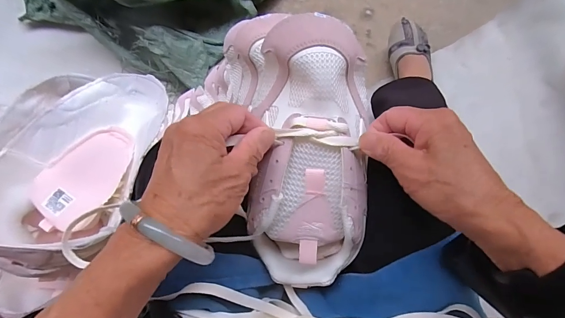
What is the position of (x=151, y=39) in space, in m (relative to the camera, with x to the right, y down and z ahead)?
(-0.262, -0.243, 0.671)

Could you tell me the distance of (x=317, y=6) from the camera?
2.521 feet

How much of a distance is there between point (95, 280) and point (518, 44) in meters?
0.888

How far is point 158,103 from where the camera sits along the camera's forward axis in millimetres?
410

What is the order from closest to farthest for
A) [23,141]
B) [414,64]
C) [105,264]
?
[105,264], [23,141], [414,64]

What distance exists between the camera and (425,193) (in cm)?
20.5

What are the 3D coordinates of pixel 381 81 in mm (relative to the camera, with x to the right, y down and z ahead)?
(227, -178, 717)

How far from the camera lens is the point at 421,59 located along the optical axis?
0.638 metres

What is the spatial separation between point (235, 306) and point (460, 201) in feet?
0.640

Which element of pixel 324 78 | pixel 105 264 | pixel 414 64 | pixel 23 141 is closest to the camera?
pixel 105 264

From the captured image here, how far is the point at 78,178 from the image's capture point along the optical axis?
0.404m

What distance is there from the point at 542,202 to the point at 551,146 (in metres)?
0.129

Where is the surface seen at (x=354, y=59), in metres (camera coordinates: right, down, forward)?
(0.063, -0.087, 0.272)

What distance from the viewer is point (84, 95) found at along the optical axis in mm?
406

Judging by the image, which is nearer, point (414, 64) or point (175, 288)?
point (175, 288)

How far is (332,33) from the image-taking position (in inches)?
10.13

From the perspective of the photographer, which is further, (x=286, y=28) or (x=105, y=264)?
(x=286, y=28)

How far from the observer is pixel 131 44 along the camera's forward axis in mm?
711

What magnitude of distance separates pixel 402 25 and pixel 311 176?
21.52 inches

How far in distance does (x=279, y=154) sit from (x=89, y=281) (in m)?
0.148

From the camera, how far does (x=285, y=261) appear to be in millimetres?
307

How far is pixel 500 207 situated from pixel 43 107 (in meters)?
0.480

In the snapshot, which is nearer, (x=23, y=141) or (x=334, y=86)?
(x=334, y=86)
